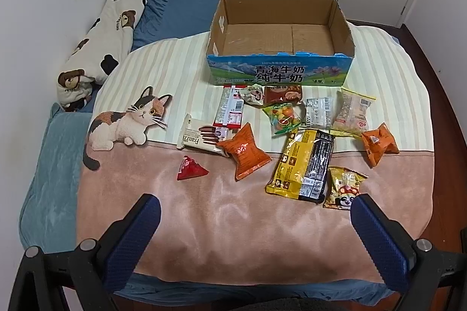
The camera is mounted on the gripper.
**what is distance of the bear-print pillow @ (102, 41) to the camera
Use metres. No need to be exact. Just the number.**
0.98

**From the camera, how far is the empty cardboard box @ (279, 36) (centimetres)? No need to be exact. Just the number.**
63

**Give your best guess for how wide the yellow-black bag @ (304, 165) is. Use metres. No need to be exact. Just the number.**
0.10

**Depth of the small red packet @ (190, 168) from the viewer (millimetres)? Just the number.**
464

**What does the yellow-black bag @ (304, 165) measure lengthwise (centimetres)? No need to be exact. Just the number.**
15

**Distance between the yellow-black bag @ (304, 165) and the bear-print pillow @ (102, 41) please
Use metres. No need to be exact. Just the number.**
1.17

